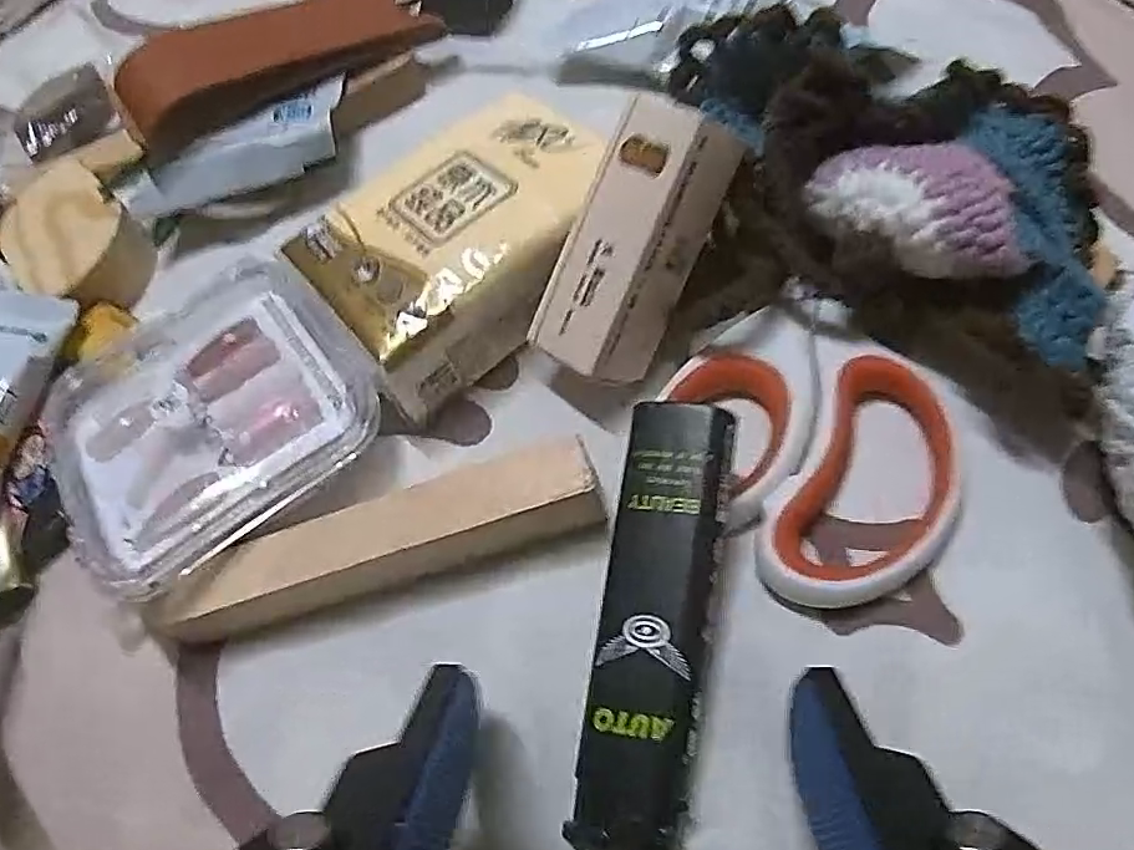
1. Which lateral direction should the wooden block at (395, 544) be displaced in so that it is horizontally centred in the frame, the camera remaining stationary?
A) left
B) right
B) right
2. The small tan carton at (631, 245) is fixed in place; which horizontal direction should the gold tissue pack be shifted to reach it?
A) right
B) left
A) right
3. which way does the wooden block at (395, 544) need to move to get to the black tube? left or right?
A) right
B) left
A) right
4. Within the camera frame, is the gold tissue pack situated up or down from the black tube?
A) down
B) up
B) up
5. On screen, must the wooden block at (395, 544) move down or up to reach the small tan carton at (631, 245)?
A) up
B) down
A) up
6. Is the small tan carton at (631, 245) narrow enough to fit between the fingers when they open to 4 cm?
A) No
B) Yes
B) Yes
